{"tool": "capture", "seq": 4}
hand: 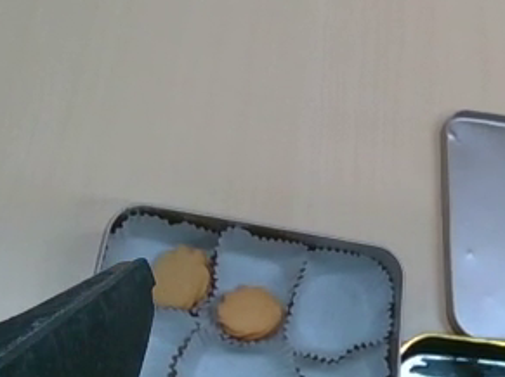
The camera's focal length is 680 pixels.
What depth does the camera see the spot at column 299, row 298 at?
about 44.0 centimetres

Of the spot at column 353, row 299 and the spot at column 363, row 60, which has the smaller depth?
the spot at column 353, row 299

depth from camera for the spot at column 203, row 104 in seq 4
about 49.7 centimetres

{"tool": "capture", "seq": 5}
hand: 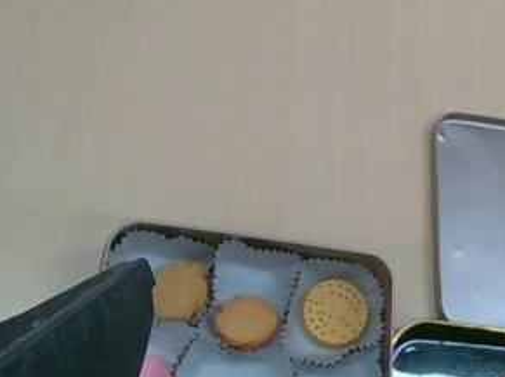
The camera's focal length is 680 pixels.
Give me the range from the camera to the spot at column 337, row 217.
about 50.4 centimetres

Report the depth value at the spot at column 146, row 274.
about 15.3 centimetres

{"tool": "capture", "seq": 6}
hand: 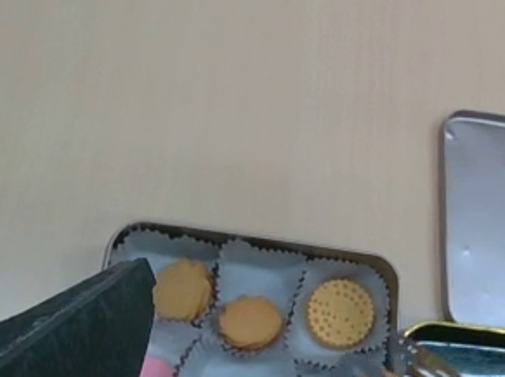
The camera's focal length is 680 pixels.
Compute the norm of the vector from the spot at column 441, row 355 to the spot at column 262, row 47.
about 27.0 centimetres

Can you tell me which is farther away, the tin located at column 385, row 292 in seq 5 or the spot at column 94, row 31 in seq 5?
the spot at column 94, row 31 in seq 5

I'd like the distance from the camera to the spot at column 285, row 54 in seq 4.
about 52.3 centimetres

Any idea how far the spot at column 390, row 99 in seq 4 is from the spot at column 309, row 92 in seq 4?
about 6.6 centimetres

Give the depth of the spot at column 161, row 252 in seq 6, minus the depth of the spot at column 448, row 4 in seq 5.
-14.0 centimetres

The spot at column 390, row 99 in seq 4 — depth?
about 52.4 centimetres

